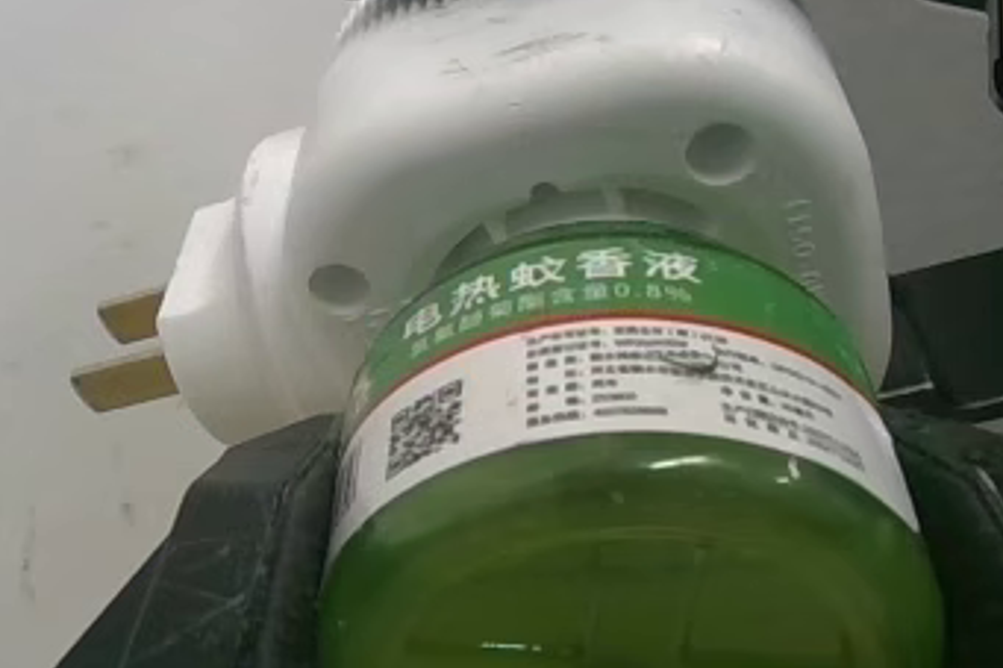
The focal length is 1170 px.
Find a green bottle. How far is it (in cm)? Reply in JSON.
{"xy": [633, 595], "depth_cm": 7.1}
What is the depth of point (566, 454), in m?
0.068
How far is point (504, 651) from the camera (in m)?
0.074
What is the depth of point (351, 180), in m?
0.093
